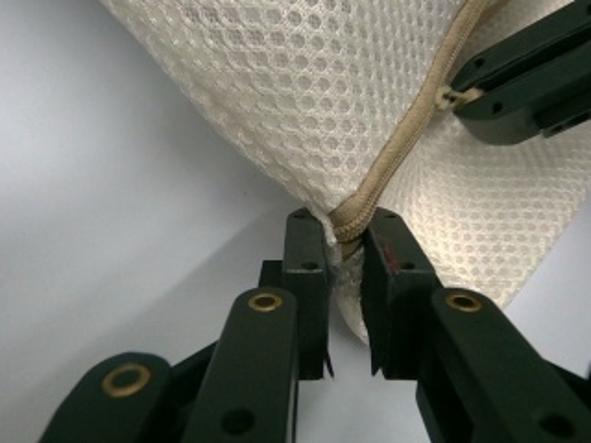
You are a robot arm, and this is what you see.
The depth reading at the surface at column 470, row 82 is 11.1 centimeters.
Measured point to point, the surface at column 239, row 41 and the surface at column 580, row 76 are 8.5 centimeters apart.
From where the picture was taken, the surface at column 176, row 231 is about 11.7 centimeters away.
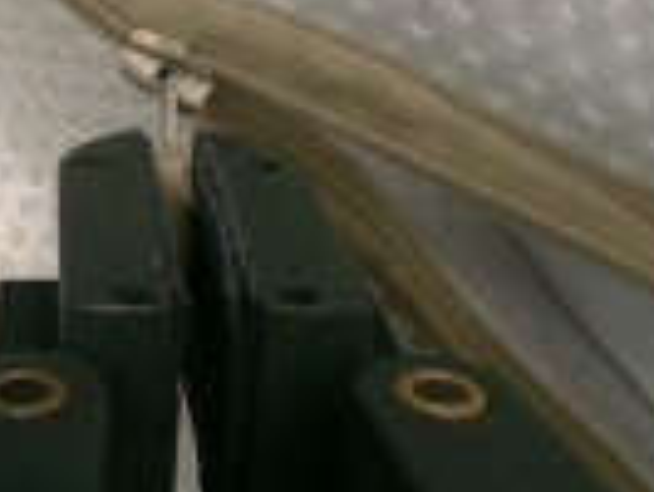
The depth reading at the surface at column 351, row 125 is 9.2 centimeters.
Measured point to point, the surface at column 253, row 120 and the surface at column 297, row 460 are 3.6 centimeters apart.
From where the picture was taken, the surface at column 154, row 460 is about 7.7 centimeters away.
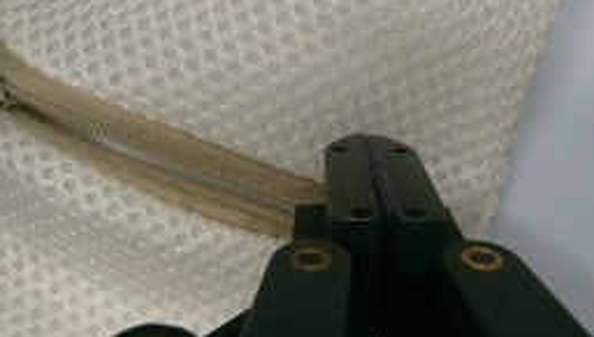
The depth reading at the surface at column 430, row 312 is 7.3 centimeters.
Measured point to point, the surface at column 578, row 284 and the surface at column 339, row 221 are 6.9 centimeters apart.
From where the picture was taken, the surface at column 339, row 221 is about 7.4 centimeters away.
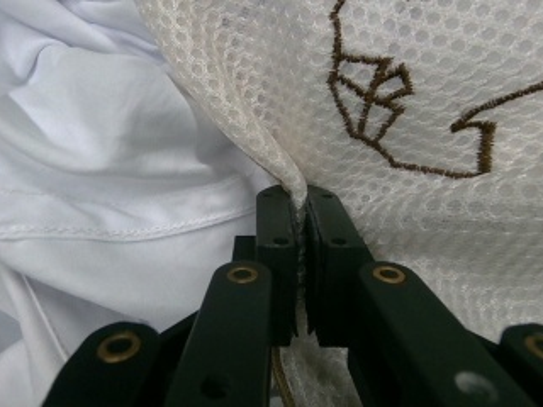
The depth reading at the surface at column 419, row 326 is 5.9 centimeters.
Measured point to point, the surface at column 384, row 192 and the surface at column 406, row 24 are 5.3 centimeters apart.
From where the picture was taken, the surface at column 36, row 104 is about 15.6 centimeters away.
